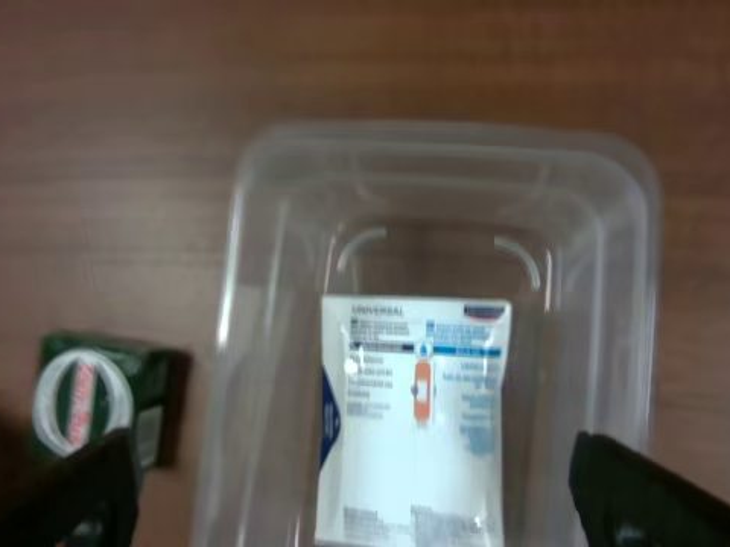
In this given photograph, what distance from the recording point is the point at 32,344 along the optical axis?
0.29m

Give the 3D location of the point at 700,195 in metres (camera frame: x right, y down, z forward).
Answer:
(0.161, -0.038, 0.234)

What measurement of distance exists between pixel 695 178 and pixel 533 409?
0.14 meters

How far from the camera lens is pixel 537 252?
0.801 feet

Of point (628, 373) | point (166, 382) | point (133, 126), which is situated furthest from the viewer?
point (133, 126)

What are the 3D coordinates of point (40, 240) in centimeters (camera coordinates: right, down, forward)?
(-19.3, -1.9, 29.3)

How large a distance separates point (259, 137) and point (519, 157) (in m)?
0.17

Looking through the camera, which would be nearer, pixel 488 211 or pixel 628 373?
pixel 628 373

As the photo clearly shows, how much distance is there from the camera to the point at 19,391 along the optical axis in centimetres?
28.6

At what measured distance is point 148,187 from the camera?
283 mm

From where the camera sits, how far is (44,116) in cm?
29.9

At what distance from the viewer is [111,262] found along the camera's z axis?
28.3 cm

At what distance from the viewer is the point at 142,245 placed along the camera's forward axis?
28.1cm

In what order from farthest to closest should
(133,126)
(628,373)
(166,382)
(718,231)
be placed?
(133,126), (166,382), (718,231), (628,373)

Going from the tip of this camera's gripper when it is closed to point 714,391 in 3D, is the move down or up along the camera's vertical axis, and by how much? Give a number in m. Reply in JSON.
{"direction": "down", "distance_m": 0.020}

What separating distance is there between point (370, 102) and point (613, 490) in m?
0.23

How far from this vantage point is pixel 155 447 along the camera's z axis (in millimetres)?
259

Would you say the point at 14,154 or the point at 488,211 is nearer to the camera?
the point at 488,211

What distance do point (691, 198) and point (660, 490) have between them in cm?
21.3

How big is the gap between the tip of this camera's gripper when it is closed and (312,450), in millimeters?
171

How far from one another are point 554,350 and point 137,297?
22.5cm

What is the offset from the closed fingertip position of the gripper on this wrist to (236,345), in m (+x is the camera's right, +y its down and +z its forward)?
(-0.045, -0.009, 0.078)

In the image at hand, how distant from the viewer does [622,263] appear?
152 millimetres

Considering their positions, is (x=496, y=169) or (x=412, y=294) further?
(x=412, y=294)

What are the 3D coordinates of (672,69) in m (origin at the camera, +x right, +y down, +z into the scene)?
(0.153, -0.101, 0.241)

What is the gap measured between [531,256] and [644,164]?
0.07 meters

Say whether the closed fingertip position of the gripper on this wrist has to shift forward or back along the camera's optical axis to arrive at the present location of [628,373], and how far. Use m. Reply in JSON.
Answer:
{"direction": "forward", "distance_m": 0.056}
